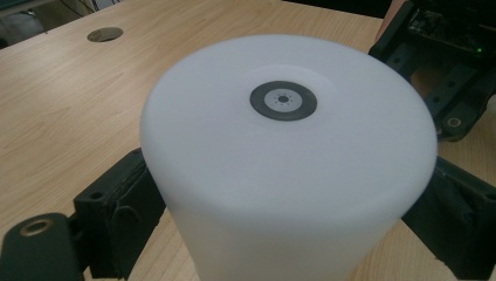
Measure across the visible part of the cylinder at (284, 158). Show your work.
Actual size ≈ 6.2 cm
Edge pixels: (144, 158), (435, 158)
Size in pixels = 435 − 144 = 291 px
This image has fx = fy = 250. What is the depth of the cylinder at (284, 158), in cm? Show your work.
Depth = focal length × actual size / size in pixels = 250 × 6.2 / 291 = 5.3 cm
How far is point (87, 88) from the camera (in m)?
0.277
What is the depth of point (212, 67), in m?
0.072
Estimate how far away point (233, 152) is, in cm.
5.2
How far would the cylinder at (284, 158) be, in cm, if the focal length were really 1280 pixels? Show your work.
Depth = focal length × actual size / size in pixels = 1280 × 6.2 / 291 = 27.3 cm
